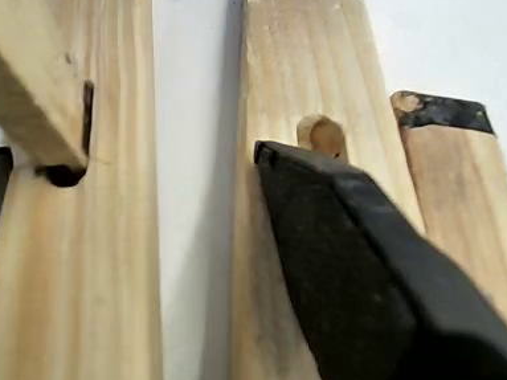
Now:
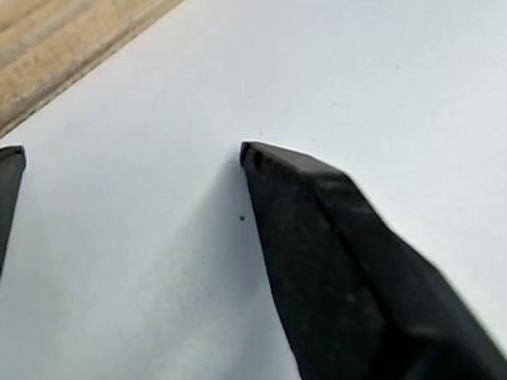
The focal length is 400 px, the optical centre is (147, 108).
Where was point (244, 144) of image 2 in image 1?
on the gripper
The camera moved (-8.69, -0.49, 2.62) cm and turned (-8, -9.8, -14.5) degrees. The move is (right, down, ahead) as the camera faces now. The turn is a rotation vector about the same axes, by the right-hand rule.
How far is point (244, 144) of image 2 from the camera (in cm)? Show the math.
Match in image 1: it moves with the camera, so can't triangulate
Depth by eye: about 10.3 cm
